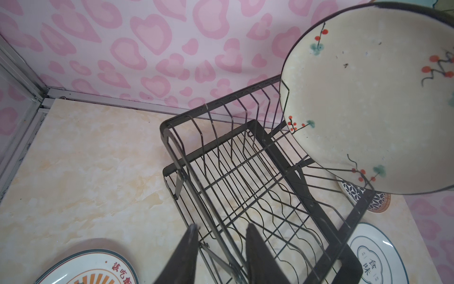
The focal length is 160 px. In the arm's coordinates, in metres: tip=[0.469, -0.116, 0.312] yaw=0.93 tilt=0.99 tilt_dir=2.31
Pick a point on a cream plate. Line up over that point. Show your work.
Cream plate: pixel (368, 71)
Going straight down, the gripper lands at: (184, 232)
Error right in the image ≈ 0.155 m
Error up in the image ≈ 0.142 m
Image right, in the arm's axes = (cos(yaw), sin(yaw)) = (cos(0.93), sin(0.93)) = (0.598, 0.802)
Image up, in the arm's axes = (-sin(yaw), cos(yaw)) = (-0.802, 0.598)
Move = error right × image right + error up × image up = 0.155 × (0.598, 0.802) + 0.142 × (-0.802, 0.598) = (-0.021, 0.209) m
Target = tip + move = (0.469, -0.116) + (-0.021, 0.209) = (0.448, 0.093) m
Length of the move = √((-0.021)² + 0.209²) = 0.210 m
Lined up before moving (within 0.02 m)? 0.210 ≥ 0.02, so no
